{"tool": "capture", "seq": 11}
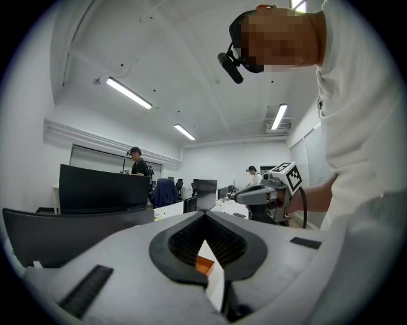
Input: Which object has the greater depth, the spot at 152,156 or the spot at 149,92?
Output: the spot at 152,156
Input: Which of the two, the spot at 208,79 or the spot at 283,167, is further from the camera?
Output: the spot at 208,79
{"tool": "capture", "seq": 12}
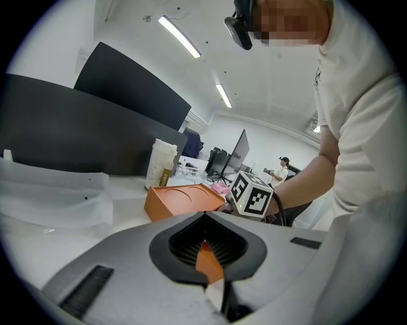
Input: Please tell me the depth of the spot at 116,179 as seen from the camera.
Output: 0.28 m
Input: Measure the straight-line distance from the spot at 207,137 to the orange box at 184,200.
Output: 4.57 m
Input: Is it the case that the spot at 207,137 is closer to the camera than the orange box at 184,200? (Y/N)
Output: N
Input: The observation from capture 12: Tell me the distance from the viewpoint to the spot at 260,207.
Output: 0.16 m
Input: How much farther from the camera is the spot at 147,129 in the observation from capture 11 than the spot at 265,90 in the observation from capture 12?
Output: 1.07 m
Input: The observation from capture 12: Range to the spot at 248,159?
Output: 3.67 m
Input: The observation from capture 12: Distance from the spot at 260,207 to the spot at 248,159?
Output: 3.90 m
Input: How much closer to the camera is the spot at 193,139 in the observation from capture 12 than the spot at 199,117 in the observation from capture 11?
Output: 1.88 m
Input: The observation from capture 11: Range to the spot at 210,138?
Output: 4.58 m
